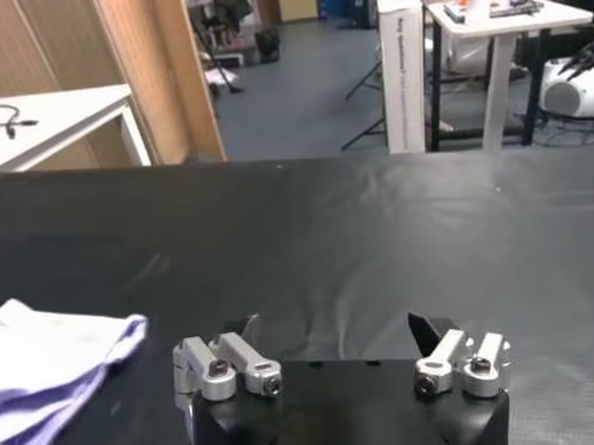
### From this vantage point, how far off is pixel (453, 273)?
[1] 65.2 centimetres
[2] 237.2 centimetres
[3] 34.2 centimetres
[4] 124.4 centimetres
3

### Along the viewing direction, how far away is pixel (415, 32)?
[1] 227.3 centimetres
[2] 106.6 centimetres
2

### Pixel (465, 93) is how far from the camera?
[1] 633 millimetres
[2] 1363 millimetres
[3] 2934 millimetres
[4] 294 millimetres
3

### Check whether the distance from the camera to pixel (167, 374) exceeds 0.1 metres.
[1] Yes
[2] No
1

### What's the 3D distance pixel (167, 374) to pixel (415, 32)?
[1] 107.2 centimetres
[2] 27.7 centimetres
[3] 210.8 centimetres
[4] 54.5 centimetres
1

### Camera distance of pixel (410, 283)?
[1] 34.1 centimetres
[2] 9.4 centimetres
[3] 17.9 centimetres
1

